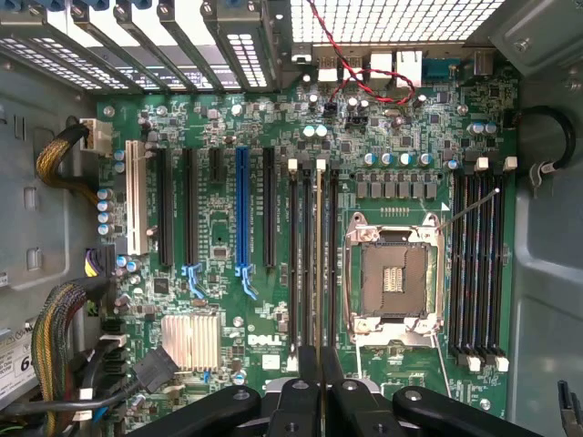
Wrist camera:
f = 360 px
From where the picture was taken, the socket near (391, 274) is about 28.0 cm away.
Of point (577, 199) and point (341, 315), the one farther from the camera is point (341, 315).
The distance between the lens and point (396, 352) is 28.4 cm.
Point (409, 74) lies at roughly 24.2 cm from the camera.
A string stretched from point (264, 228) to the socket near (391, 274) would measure 10.5 cm.
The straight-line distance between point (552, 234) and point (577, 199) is 3.2 cm.
